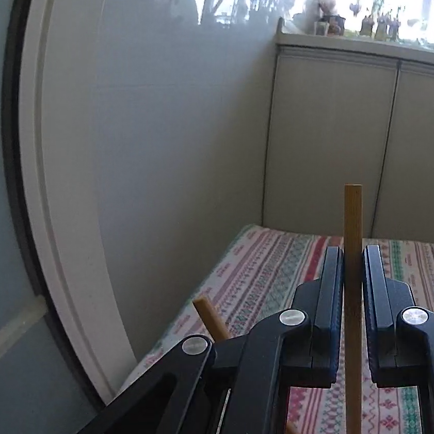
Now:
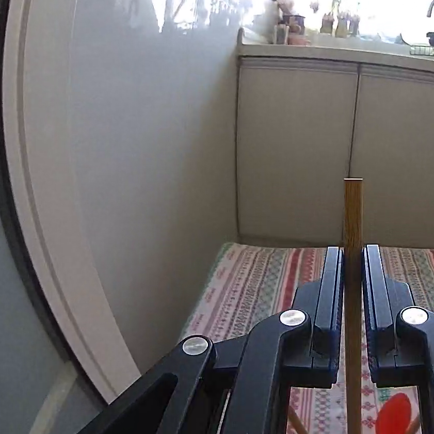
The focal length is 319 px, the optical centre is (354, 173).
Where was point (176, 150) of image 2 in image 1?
[205, 122]
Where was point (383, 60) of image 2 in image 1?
[422, 57]
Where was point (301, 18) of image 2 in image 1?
[341, 19]
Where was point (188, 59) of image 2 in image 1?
[226, 33]
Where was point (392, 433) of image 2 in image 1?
hidden
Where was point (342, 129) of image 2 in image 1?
[378, 125]
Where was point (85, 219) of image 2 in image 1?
[98, 164]
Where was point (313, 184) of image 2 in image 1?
[344, 180]
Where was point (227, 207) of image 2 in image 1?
[253, 196]
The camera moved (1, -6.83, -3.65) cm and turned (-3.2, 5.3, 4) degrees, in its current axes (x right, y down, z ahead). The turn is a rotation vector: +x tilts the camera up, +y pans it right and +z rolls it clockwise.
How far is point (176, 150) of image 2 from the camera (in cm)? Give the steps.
Match in image 1: (205, 122)
Lens distortion: too large to triangulate
Depth by eye ~ 61.8 cm
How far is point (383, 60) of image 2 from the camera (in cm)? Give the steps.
Match in image 1: (422, 57)
Lens distortion: too large to triangulate
Depth by eye ~ 97.5 cm
